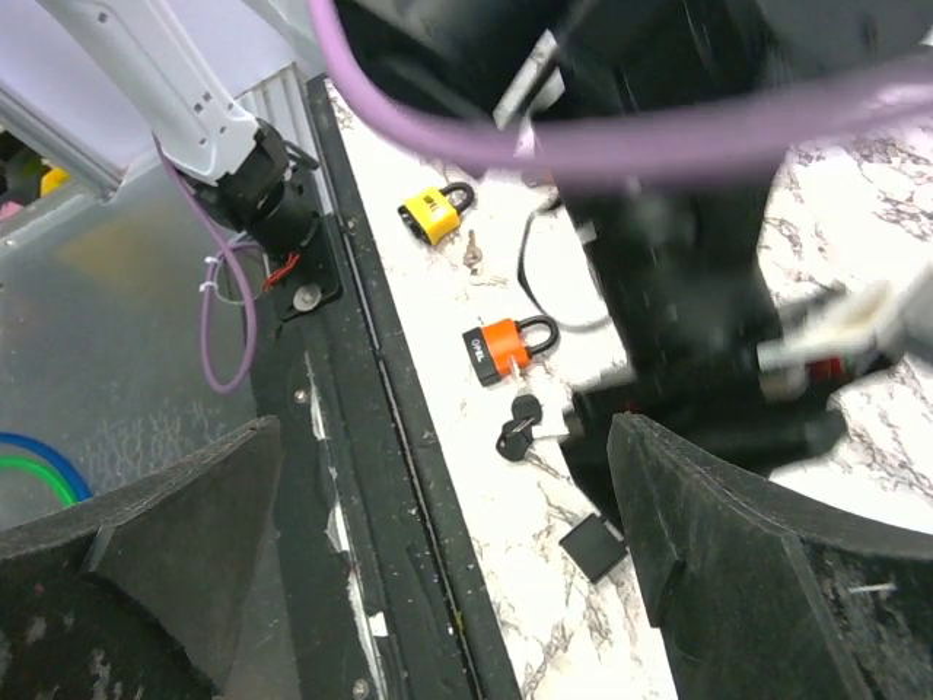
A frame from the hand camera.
The lateral correction needed for the lock at (432, 215) is to the left.
